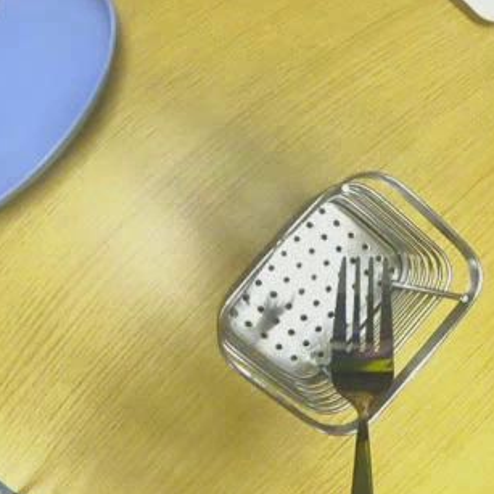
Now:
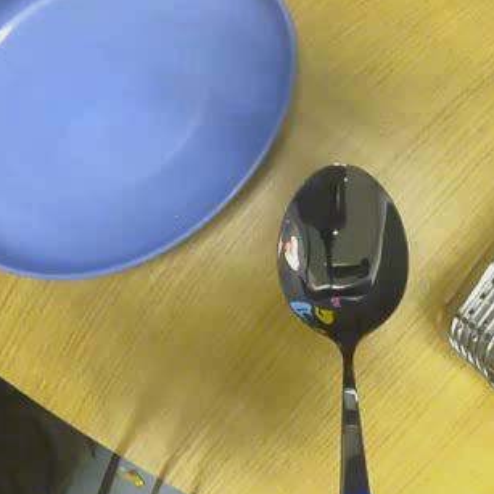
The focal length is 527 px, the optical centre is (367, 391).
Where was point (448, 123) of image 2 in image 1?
[244, 124]
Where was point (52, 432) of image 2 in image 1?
out of view
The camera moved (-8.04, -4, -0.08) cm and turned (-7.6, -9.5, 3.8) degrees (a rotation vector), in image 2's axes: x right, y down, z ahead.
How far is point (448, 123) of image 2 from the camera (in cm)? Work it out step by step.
Match in image 1: (244, 124)
Lens distortion: too large to triangulate
Estimated depth ≈ 23.5 cm
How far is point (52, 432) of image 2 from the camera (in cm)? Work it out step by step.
Match in image 1: out of view, so can't triangulate
Estimated depth ≈ 48.4 cm
